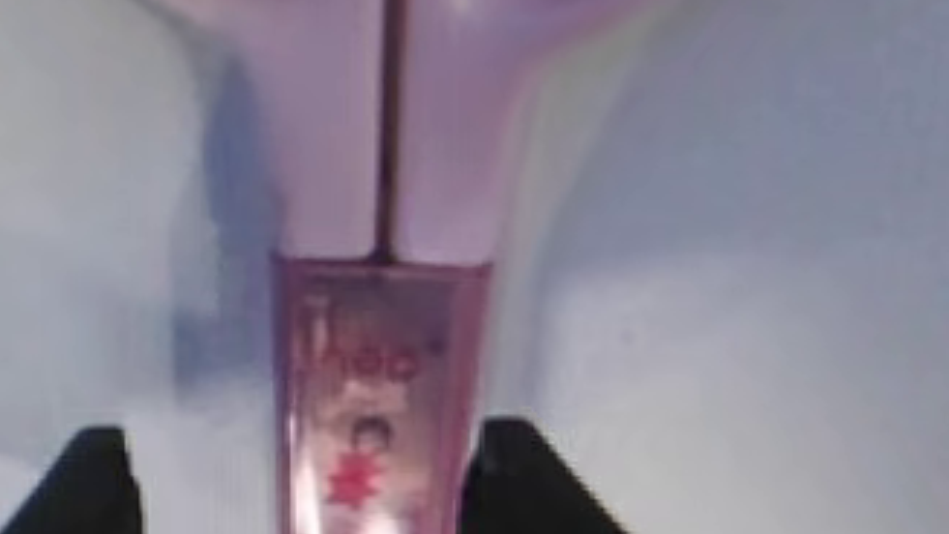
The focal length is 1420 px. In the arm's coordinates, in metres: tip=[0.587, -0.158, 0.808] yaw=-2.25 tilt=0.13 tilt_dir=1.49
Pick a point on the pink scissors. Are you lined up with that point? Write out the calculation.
Pink scissors: at (387, 79)
Going straight down, the gripper lands at: (294, 430)
Gap right in the picture ≈ 0.007 m
Gap up in the picture ≈ 0.031 m
Picture right, in the arm's axes = (cos(yaw), sin(yaw)) = (cos(-2.25), sin(-2.25)) = (-0.628, -0.778)
Picture up, in the arm's axes = (-sin(yaw), cos(yaw)) = (0.778, -0.628)
Move = gap right * picture right + gap up * picture up = 0.007 * (-0.628, -0.778) + 0.031 * (0.778, -0.628) = (0.020, -0.025) m
New position = tip + move = (0.587, -0.158) + (0.020, -0.025) = (0.607, -0.183) m
Distance to move = sqrt(0.020^2 + (-0.025)^2) = 0.032 m
Lined up (within 0.02 m)? 0.032 >= 0.02, so no
